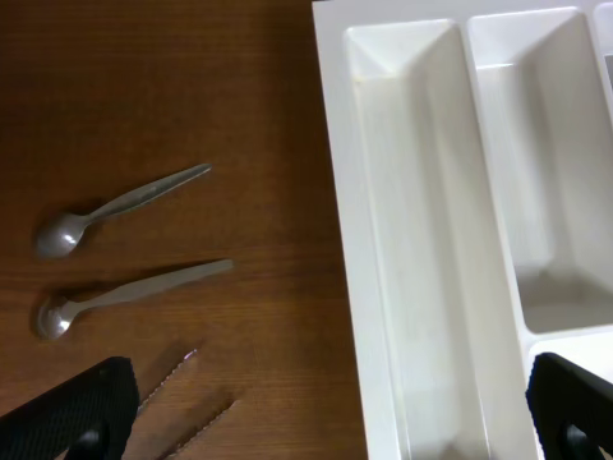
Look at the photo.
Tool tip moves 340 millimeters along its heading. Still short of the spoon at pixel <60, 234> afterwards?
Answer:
Nope.
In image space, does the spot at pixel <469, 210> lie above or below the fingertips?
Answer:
The spot at pixel <469, 210> appears above the fingertips in the camera image.
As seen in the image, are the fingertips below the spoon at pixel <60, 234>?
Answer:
Yep.
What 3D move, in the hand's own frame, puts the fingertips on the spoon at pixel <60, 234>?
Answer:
In the gripper frame, the offset from the fingertips to the spoon at pixel <60, 234> is 182 millimeters left, 50 millimeters down and 172 millimeters forward.
